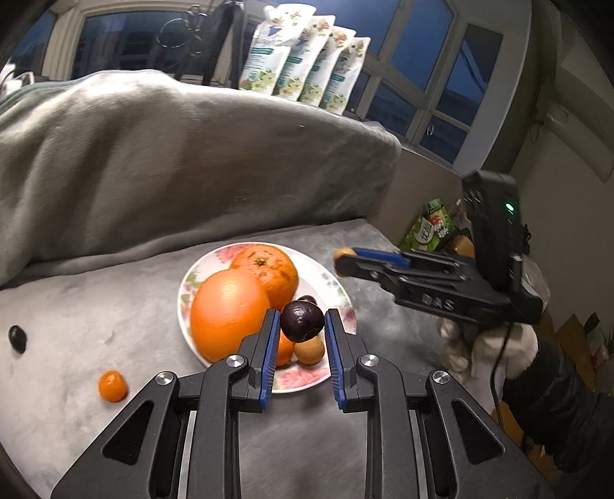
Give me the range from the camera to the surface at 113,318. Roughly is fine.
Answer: about 17 cm
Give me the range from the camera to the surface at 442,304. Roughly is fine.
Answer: about 13 cm
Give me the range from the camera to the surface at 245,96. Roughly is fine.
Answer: about 21 cm
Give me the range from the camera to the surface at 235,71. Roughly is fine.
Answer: about 24 cm
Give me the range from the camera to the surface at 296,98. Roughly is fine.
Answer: about 41 cm
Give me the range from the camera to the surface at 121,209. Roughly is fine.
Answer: about 20 cm
